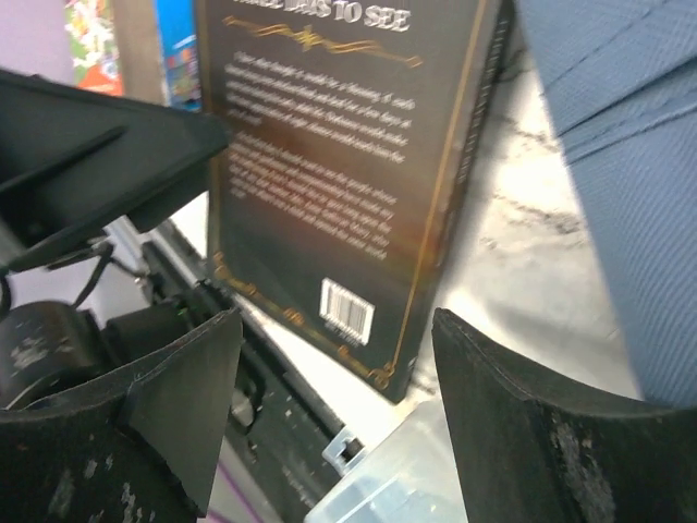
Operator: Give me the range from the camera to the point at column 190, row 500.
A: 0.102 metres
B: 0.048 metres
Robot: A
Operator: Please report how much more distance separates the camera from the point at column 442, row 331 than from the point at column 520, row 388.
A: 0.035 metres
B: 0.024 metres
C: 0.052 metres
Robot: C
Operator: How far is the point at column 84, row 474 from me, looking through this camera?
A: 0.030 metres
B: 0.063 metres
Robot: B
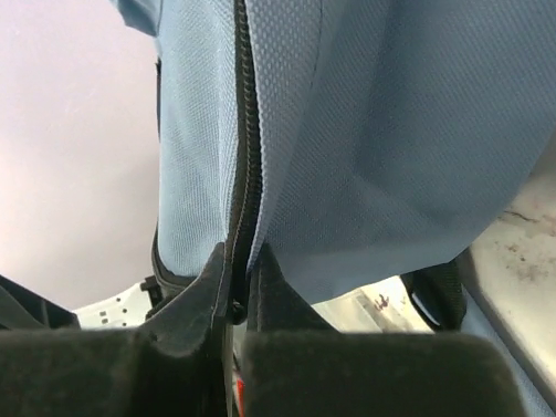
Operator: Give me the range from the camera to the point at column 436, row 216.
A: 0.325 metres
B: 0.152 metres
C: 0.697 metres
Robot: B
Operator: Please report how much more distance separates the camera from the point at column 460, row 320 than from the point at column 552, row 139.
A: 0.101 metres
B: 0.068 metres
C: 0.045 metres
Robot: B
Operator: How far is the point at column 216, row 324 from me, looking through this camera?
A: 0.079 metres
B: 0.032 metres
C: 0.050 metres
D: 0.124 metres
Robot: A
